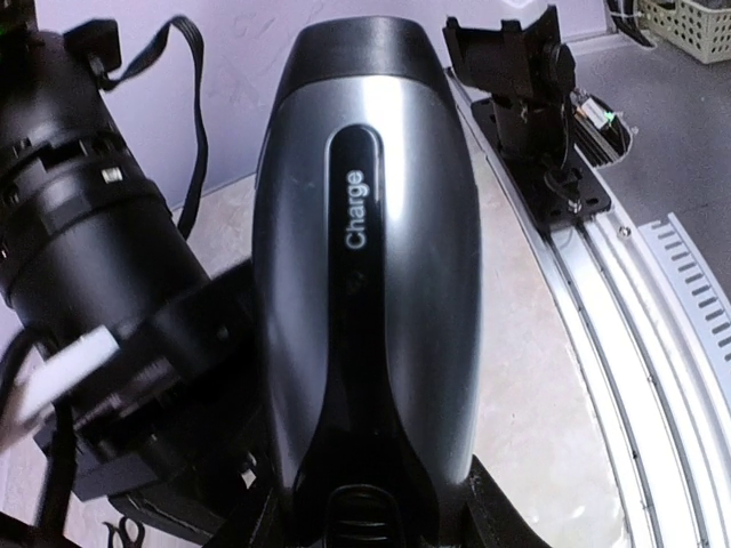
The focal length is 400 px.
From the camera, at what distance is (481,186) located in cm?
35.2

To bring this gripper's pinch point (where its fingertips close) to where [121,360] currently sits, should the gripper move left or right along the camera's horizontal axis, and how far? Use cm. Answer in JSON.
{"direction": "left", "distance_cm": 4.9}

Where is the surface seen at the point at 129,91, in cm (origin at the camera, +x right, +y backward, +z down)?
(-32.5, -44.9, -25.1)

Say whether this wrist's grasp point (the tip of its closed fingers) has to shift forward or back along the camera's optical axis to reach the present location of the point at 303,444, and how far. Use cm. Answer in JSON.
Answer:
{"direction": "back", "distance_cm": 3.6}

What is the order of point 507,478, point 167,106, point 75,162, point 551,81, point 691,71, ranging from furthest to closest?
point 167,106
point 691,71
point 551,81
point 507,478
point 75,162

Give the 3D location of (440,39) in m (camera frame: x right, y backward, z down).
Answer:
(0.096, -0.459, -0.307)

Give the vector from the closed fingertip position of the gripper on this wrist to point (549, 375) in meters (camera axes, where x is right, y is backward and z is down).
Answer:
(0.118, -0.145, 0.014)

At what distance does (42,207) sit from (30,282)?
0.77 inches

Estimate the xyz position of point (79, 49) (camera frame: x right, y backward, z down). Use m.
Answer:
(-0.097, -0.097, -0.076)

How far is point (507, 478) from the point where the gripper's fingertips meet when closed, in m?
0.16

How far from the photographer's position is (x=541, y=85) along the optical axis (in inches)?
9.70

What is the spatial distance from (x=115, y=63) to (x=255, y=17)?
38.0 centimetres

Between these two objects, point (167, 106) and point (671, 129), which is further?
point (167, 106)

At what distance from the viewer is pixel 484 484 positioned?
0.07 m

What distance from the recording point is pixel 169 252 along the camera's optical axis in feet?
0.31

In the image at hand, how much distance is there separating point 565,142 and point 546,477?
269 mm

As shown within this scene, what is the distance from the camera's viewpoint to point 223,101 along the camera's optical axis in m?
0.49

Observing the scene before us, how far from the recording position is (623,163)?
304 millimetres

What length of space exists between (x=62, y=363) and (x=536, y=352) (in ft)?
0.85

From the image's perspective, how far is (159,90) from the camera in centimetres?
46.0

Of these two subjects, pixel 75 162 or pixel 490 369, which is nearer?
pixel 75 162

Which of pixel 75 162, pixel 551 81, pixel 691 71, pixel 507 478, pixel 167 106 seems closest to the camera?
pixel 75 162

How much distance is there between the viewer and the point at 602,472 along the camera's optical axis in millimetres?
192

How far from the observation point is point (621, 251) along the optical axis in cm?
26.2

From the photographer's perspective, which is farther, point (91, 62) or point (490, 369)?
point (490, 369)

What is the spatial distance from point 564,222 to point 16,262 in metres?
0.33

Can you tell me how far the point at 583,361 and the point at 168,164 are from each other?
589mm
